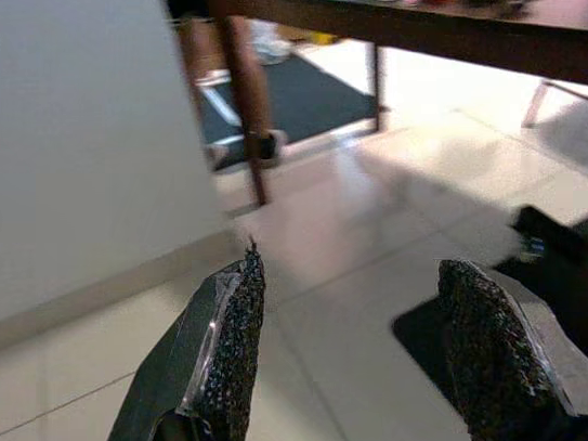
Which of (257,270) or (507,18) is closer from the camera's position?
(257,270)

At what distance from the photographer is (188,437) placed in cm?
6.9

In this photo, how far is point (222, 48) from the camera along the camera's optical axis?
106.1 centimetres

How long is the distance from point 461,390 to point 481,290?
0.023 metres

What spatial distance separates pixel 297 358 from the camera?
92.0 cm

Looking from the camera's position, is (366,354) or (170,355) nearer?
(170,355)

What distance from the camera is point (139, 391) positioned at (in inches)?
2.88

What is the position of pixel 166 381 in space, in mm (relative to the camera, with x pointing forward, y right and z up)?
(71, -21, -26)

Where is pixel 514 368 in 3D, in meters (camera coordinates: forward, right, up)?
(0.072, 0.037, -0.025)

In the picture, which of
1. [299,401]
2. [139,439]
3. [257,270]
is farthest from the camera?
[299,401]

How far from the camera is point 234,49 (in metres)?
1.074

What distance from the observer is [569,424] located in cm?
6.3

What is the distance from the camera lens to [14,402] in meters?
0.954

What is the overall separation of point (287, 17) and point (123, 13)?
0.326m

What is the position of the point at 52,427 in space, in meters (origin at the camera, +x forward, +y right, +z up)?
(0.893, -0.480, -0.412)

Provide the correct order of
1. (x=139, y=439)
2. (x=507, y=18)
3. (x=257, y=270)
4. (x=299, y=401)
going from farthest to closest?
(x=299, y=401)
(x=507, y=18)
(x=257, y=270)
(x=139, y=439)

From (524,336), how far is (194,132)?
3.375 feet

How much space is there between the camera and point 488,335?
0.267 feet

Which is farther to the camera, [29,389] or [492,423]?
[29,389]

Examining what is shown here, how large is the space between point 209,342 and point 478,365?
0.173ft

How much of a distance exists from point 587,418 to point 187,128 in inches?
40.77

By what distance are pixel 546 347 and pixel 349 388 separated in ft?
2.773

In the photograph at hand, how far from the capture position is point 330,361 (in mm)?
904
